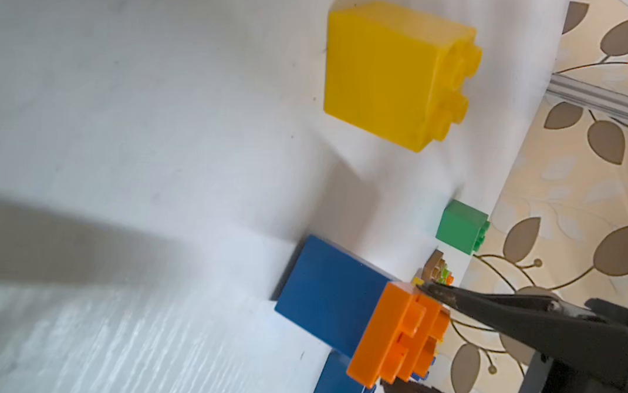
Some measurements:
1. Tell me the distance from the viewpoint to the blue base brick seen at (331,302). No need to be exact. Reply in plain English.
The depth of the blue base brick seen at (331,302) is 0.15m.
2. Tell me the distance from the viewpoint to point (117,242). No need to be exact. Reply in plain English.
The depth of point (117,242) is 0.10m.
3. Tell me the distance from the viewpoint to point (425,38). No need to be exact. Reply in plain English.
The depth of point (425,38) is 0.11m.
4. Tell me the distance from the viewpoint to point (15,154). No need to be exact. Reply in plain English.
The depth of point (15,154) is 0.07m.
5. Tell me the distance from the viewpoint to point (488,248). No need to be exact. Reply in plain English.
The depth of point (488,248) is 0.82m.
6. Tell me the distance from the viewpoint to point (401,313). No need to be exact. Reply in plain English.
The depth of point (401,313) is 0.14m.
